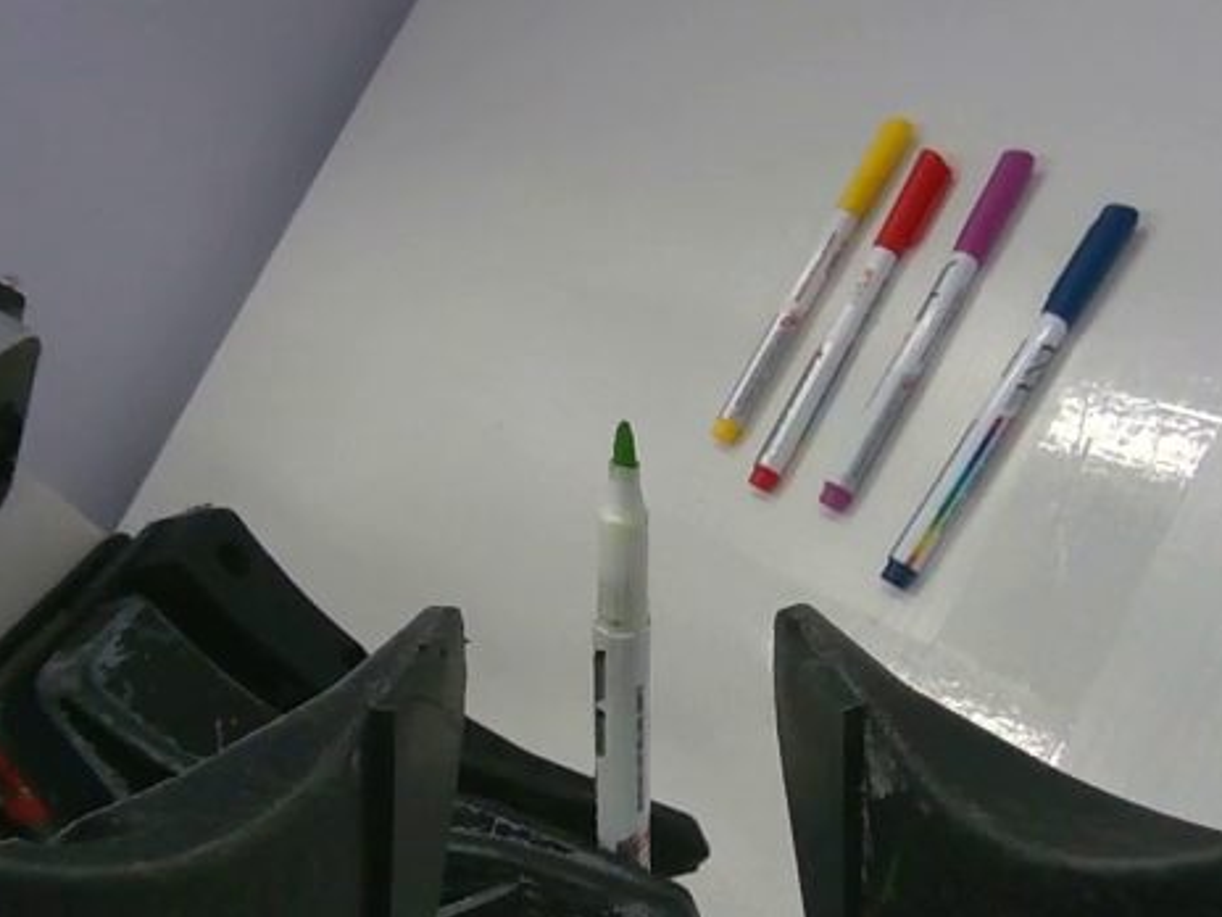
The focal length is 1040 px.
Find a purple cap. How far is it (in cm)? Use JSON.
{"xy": [991, 212], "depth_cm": 35.8}
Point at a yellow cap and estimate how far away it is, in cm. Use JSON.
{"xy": [891, 140], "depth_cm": 39.5}
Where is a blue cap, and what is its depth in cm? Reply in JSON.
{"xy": [1096, 254], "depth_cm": 32.8}
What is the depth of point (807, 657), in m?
0.122
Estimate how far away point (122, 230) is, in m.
0.657
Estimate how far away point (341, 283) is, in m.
0.621
